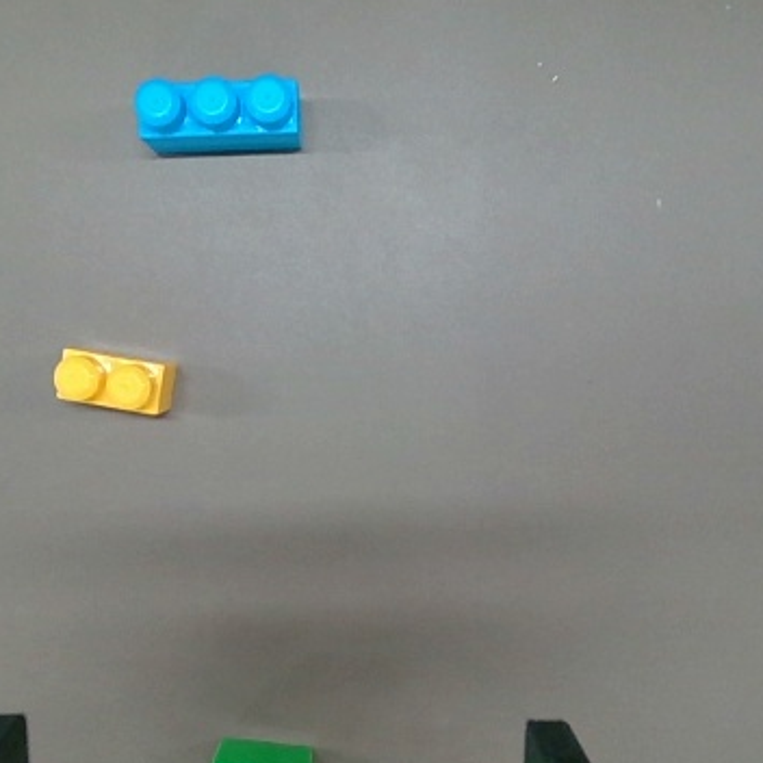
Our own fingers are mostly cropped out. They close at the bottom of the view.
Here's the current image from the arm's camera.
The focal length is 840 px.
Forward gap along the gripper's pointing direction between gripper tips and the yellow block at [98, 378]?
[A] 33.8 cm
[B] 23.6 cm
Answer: [A]
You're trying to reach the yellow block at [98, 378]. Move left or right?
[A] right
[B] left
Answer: [B]
